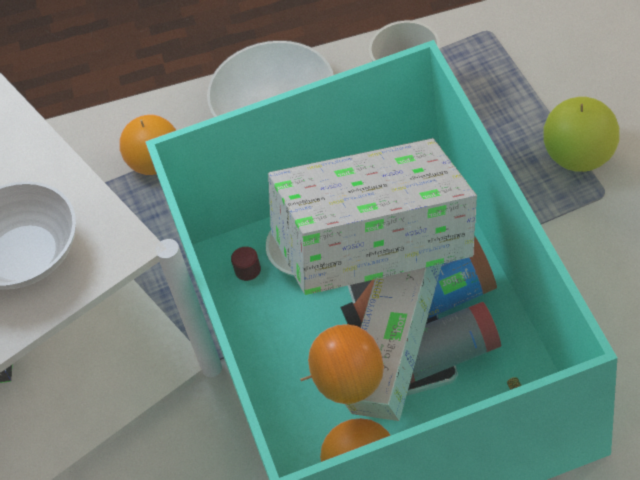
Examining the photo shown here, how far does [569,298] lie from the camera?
47.89 inches

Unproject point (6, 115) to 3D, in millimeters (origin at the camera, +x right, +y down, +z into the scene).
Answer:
(-303, -120, 1373)

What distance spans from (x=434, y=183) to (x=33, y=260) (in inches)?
14.26

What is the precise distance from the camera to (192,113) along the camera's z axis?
5.318 feet

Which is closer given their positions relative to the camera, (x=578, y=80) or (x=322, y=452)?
(x=322, y=452)

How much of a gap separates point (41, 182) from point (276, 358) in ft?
0.945

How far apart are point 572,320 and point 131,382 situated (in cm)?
44.7

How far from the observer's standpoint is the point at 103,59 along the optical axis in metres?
2.724

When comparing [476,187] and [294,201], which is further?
[476,187]

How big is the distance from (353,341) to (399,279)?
116mm

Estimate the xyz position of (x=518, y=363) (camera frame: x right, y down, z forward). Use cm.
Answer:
(19.1, 11.9, 136.5)

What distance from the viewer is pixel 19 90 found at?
2705mm

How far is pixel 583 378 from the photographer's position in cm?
117.0

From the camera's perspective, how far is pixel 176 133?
54.06 inches

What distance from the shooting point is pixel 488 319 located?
132.9cm

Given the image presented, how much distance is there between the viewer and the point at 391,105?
1.442 meters

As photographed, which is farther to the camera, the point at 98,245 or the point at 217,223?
the point at 217,223
